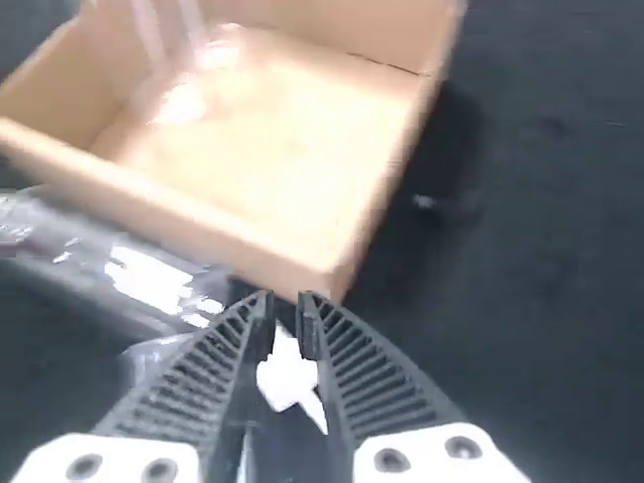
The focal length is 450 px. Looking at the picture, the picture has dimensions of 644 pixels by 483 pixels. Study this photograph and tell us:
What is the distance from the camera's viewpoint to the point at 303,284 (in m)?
0.160

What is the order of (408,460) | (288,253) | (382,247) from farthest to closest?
(382,247) > (288,253) > (408,460)

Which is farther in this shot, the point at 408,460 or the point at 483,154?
the point at 483,154

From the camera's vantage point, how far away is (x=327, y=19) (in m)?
0.232

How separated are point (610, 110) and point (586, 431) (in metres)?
0.156

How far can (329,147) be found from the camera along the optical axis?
0.222 meters

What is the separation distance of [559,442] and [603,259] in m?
0.079

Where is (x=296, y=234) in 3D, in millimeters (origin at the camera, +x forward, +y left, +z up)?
(202, 15, 3)

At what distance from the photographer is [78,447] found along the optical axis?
75 millimetres

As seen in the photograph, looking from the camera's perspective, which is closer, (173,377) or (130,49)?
(173,377)

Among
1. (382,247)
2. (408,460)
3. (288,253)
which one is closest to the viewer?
(408,460)

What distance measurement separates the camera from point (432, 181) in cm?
21.3

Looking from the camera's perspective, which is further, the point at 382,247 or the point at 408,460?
the point at 382,247

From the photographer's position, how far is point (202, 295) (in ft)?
0.601

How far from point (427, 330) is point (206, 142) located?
0.139 metres

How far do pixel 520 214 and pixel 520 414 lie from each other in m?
0.085

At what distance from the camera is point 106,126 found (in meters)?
0.228

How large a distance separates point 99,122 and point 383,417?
0.206 meters

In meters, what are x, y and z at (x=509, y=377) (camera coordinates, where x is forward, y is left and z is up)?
(0.176, -0.070, -0.053)

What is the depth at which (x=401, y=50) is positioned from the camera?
0.751 feet

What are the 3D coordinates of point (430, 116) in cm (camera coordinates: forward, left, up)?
(23.0, -5.1, 6.4)

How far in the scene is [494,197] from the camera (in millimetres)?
209

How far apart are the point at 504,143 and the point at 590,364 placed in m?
0.107
